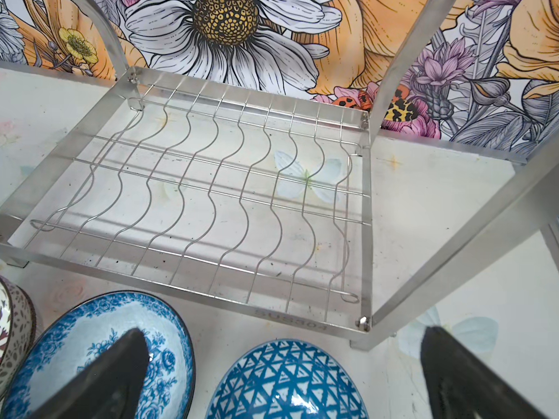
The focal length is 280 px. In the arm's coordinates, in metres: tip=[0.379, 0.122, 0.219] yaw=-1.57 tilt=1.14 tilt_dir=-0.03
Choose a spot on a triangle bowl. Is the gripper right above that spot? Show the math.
Triangle bowl: at (281, 386)
Going straight down, the gripper lands at: (268, 386)
Error right in the image: about 0.010 m
Error up in the image: about 0.000 m
Image right, in the arm's axes = (cos(yaw), sin(yaw)) = (cos(-1.57), sin(-1.57)) = (0.001, -1.000)
Image up, in the arm's axes = (-sin(yaw), cos(yaw)) = (1.000, 0.001)
Move = error right * image right + error up * image up = 0.010 * (0.001, -1.000) + 0.000 * (1.000, 0.001) = (0.000, -0.010) m
Goal = tip + move = (0.379, 0.122) + (0.000, -0.010) = (0.379, 0.112) m
Length of the move = sqrt(0.000^2 + (-0.010)^2) = 0.010 m
Lined up (within 0.02 m)? 0.010 < 0.02, so yes
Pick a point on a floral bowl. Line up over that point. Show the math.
Floral bowl: at (86, 334)
Going straight down, the gripper lands at: (268, 386)
Error right in the image: about -0.147 m
Error up in the image: about 0.034 m
Image right, in the arm's axes = (cos(yaw), sin(yaw)) = (cos(-1.57), sin(-1.57)) = (0.001, -1.000)
Image up, in the arm's axes = (-sin(yaw), cos(yaw)) = (1.000, 0.001)
Move = error right * image right + error up * image up = -0.147 * (0.001, -1.000) + 0.034 * (1.000, 0.001) = (0.034, 0.147) m
Goal = tip + move = (0.379, 0.122) + (0.034, 0.147) = (0.413, 0.269) m
Length of the move = sqrt(0.034^2 + 0.147^2) = 0.151 m
Lined up to begin with (within 0.02 m)? 0.151 >= 0.02, so no
